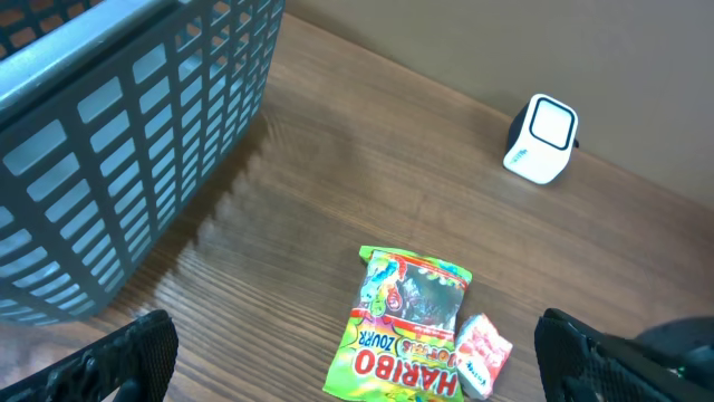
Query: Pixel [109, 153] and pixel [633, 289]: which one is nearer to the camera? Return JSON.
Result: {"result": "pixel [109, 153]"}
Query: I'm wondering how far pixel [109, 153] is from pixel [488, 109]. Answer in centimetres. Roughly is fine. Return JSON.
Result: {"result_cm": 64}
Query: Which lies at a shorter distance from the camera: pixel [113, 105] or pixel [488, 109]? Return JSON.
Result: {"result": "pixel [113, 105]"}
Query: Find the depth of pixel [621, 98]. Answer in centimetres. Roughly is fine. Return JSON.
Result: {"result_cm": 62}
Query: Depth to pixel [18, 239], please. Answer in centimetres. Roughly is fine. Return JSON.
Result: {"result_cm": 18}
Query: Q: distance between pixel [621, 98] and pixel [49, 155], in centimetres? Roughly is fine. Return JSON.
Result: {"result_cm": 77}
